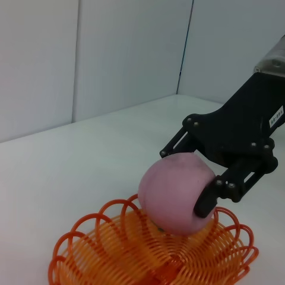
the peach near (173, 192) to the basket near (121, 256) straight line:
75 mm.
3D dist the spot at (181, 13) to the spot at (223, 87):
186 mm.
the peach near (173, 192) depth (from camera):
257 mm.
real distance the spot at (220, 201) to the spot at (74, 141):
233 mm.
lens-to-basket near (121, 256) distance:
290 mm.
